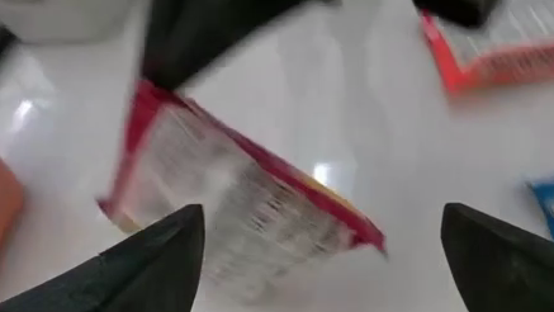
In camera coordinates, the spot at pixel [190, 211] has a depth of 10.1 cm.
In terms of distance to the camera, between the spot at pixel [154, 182] and the spot at pixel [280, 131] the larger belongs to the spot at pixel [280, 131].
As far as I can tell, the spot at pixel [74, 217] is 32.0 cm from the camera.
The spot at pixel [462, 185] has a depth from the camera of 27.1 cm.
